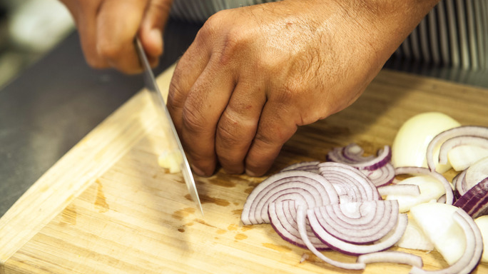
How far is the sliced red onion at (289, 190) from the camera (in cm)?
74.6
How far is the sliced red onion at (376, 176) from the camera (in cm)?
76.8
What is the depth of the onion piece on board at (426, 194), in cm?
74.6
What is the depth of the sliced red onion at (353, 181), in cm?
74.6
